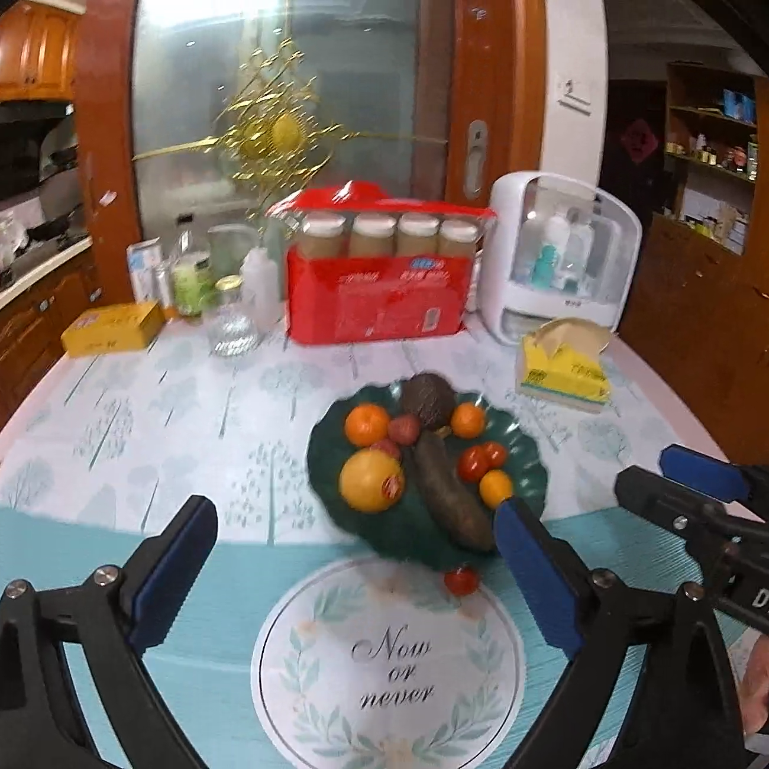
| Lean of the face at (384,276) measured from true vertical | 6° |
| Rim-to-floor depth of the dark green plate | 2 centimetres |
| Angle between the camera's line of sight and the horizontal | 36° |
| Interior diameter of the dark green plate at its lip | 23 centimetres |
